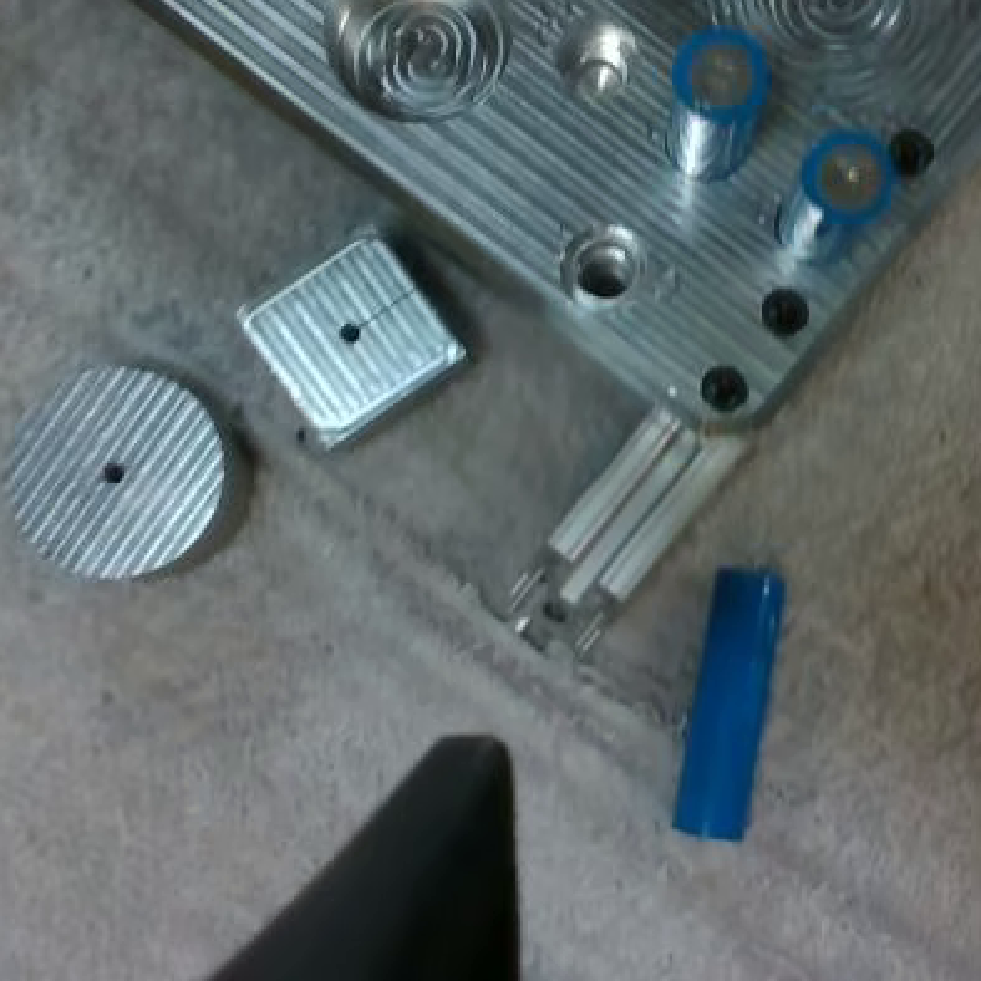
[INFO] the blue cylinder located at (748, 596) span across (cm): 1.8
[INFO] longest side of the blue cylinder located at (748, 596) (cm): 6.4
